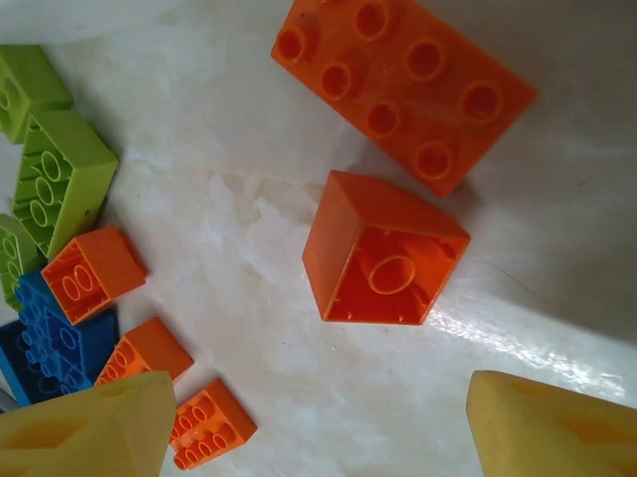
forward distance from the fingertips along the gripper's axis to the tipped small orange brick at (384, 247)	2.0 cm
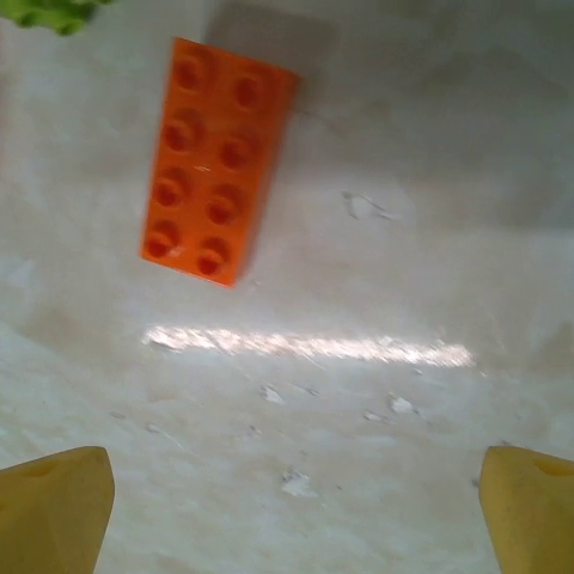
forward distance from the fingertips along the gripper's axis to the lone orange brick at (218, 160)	6.1 cm
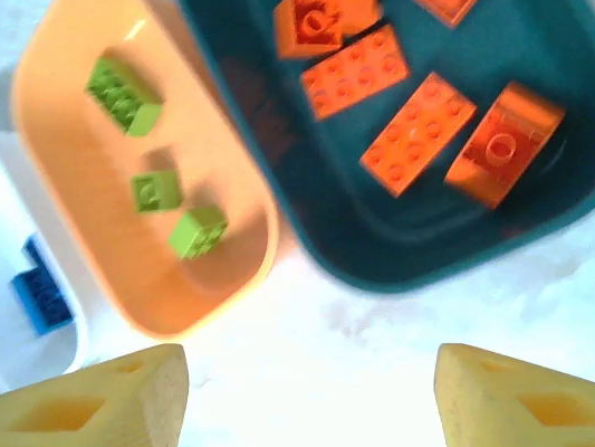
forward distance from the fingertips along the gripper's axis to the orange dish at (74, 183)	24.9 cm
